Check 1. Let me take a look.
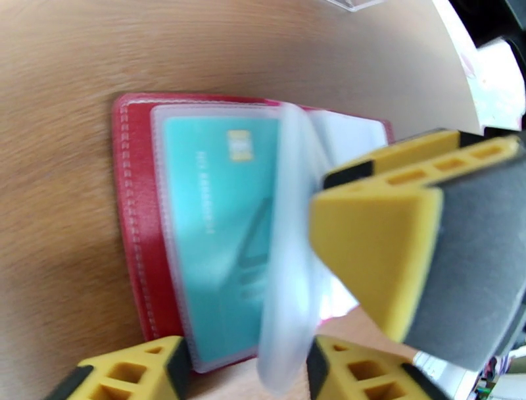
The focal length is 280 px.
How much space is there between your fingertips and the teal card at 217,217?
4.7 cm.
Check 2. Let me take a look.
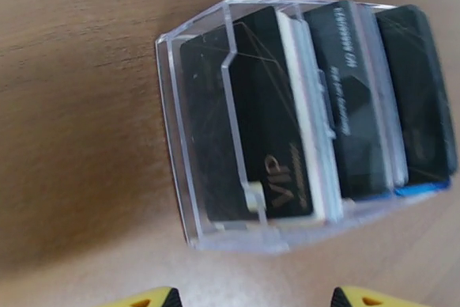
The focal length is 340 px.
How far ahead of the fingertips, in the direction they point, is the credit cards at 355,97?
6.7 cm.
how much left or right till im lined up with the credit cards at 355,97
Right 3.7 cm.
